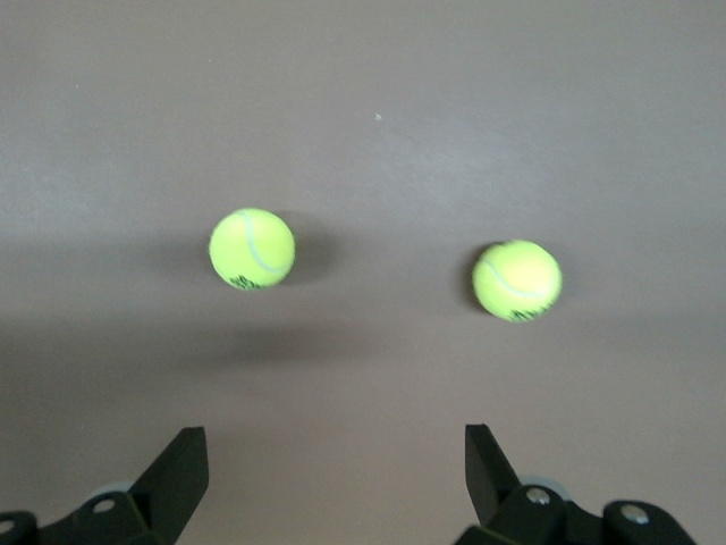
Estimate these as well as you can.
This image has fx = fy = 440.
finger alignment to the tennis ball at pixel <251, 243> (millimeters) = left by 76, up by 63
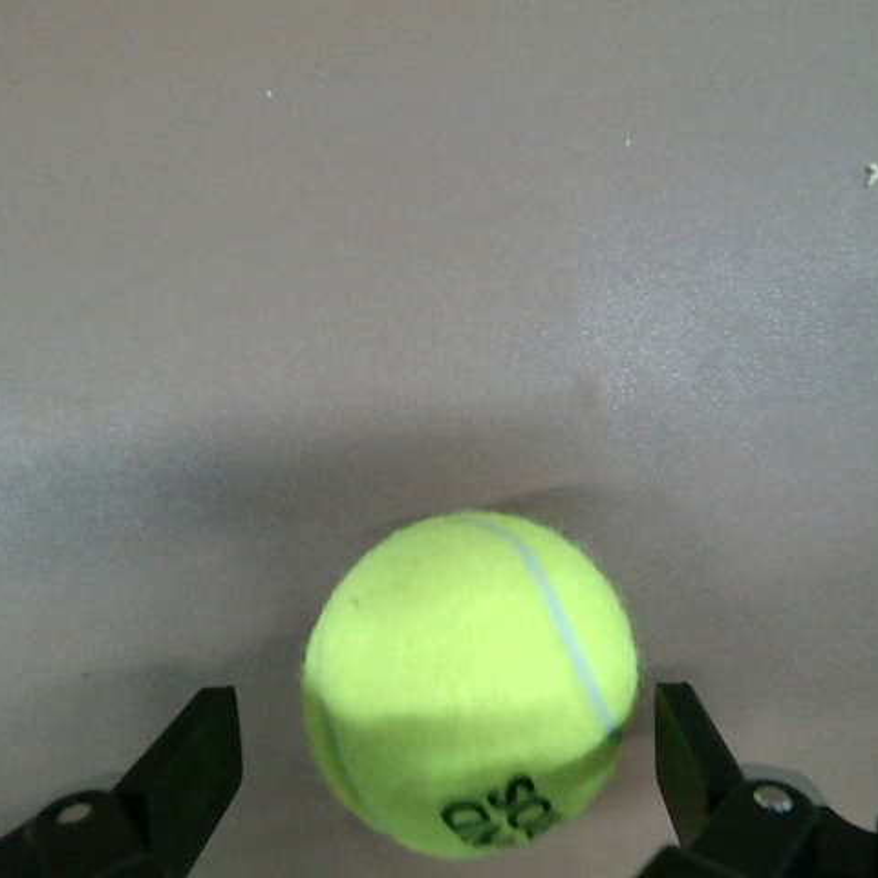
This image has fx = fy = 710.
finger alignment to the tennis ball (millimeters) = right by 6, up by 22
